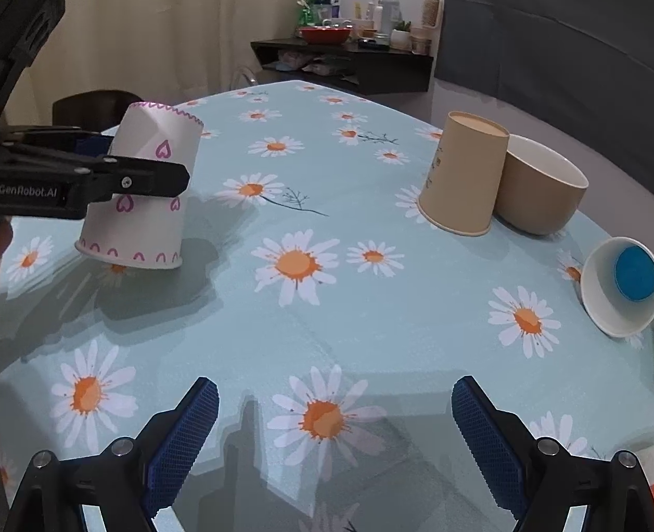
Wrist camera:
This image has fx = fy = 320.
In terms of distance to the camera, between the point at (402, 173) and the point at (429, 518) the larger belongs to the point at (402, 173).
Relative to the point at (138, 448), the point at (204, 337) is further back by 10.1 cm.
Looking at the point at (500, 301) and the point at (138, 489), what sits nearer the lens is the point at (138, 489).
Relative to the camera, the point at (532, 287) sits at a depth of 20.5 cm.
